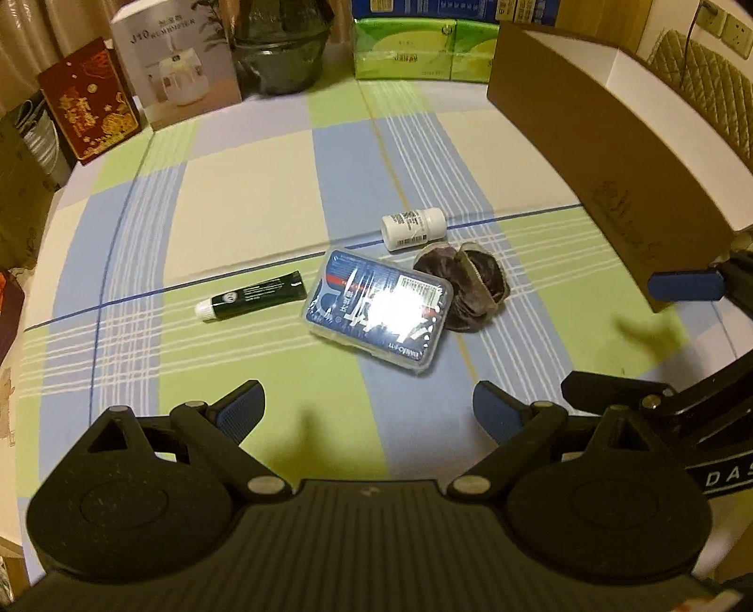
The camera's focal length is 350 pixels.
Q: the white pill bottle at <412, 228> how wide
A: 2.7 centimeters
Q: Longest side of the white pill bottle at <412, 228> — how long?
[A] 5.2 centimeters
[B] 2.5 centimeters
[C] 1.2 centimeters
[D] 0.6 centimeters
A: A
